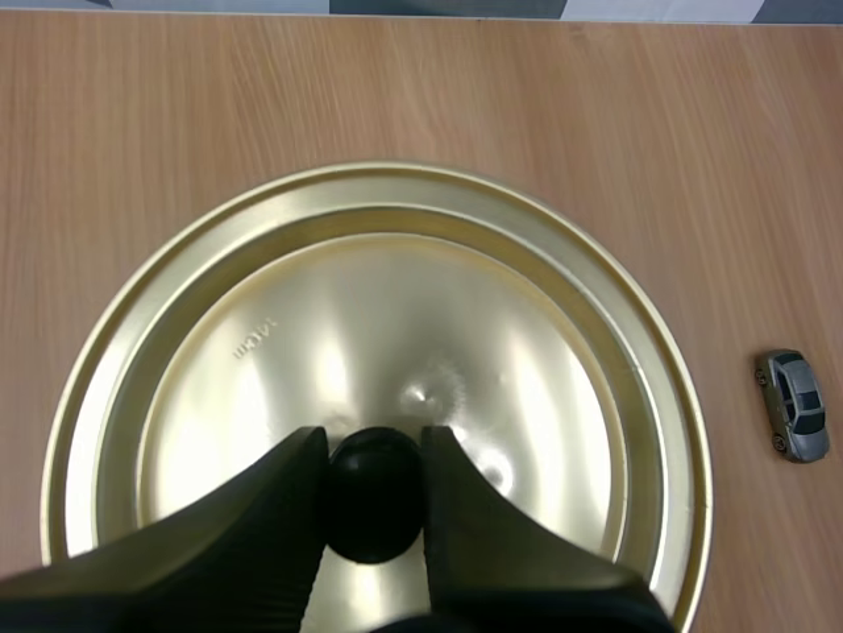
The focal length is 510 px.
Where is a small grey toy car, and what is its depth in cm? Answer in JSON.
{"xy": [796, 402], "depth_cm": 29.6}
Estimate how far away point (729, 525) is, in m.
0.30
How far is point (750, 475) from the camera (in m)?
0.30
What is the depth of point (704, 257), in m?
0.33
